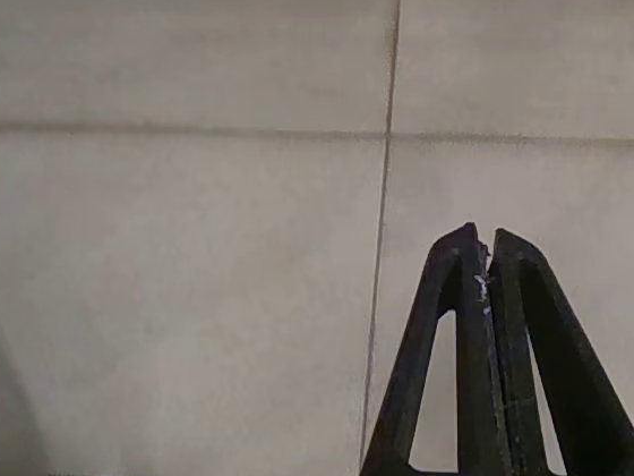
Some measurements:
> In this picture, how far from the camera is pixel (75,227)? Reply in plain English.
The depth of pixel (75,227) is 33.0 in.
> I'd like the distance from the camera to pixel (77,245). Reply in plain English.
Relative to the camera, pixel (77,245) sits at a depth of 32.6 in.
> How far is pixel (240,336) from pixel (77,7)? Reply in plain English.
The distance of pixel (240,336) from pixel (77,7) is about 18.8 in.
